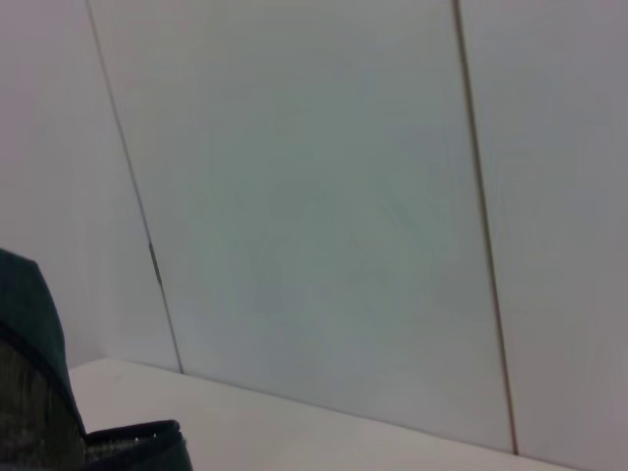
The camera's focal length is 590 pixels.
The range from the camera to pixel x=409, y=148 is 38.6 centimeters.
The distance separating pixel x=610, y=89 and pixel x=20, y=218 is roughly 68.1 centimeters.
Pixel x=20, y=218 has a depth from the camera of 74.4 centimeters.
